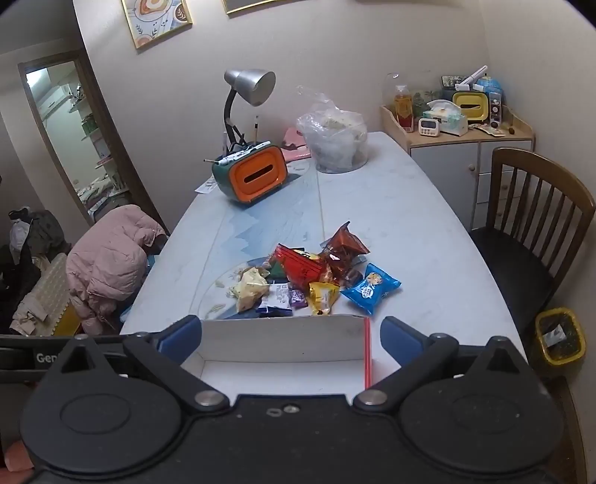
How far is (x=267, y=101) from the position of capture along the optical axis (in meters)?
1.065

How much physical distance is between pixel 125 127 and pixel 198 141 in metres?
0.432

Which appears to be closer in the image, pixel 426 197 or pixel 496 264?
pixel 426 197

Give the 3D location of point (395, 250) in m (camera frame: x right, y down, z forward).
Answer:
(0.204, -0.007, 0.527)

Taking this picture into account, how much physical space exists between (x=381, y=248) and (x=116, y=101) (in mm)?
1387

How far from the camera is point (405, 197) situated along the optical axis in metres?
0.655

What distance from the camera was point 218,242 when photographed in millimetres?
718

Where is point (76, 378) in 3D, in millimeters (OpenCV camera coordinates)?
(-57, 33, 52)

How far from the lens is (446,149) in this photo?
0.823 m

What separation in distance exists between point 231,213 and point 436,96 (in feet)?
3.180

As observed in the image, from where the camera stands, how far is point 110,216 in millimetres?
1098

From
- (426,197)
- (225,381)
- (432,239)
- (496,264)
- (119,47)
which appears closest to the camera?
(225,381)

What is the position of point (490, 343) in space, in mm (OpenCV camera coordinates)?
(67, 30, 73)

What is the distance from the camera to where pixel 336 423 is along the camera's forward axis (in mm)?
49

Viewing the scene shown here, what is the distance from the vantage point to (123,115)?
107.8 cm

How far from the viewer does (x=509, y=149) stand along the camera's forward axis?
0.692 metres

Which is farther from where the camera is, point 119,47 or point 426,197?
point 119,47

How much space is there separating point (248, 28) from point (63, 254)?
73.44 inches

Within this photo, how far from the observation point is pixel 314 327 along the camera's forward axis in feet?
1.110

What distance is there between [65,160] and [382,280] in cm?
427.1

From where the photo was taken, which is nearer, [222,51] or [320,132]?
[320,132]

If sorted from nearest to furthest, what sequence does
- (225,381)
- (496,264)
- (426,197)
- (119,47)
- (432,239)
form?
1. (225,381)
2. (432,239)
3. (426,197)
4. (496,264)
5. (119,47)

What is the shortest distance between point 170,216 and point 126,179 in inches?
66.82
